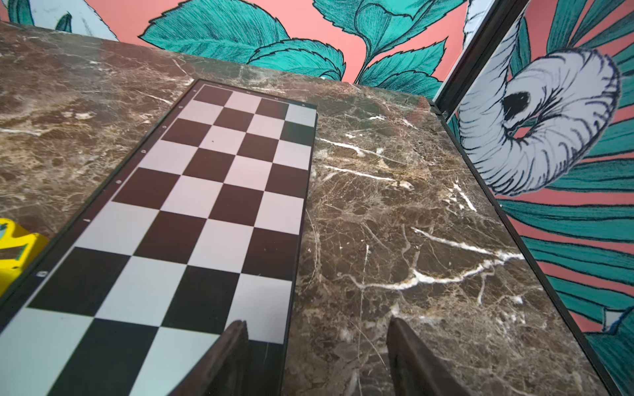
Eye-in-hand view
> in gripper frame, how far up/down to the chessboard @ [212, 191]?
Shift 0.8 inches up.
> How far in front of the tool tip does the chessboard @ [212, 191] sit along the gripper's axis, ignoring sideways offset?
Something like 3.5 inches.
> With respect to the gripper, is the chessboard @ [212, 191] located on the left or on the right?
It's left for the chessboard @ [212, 191].
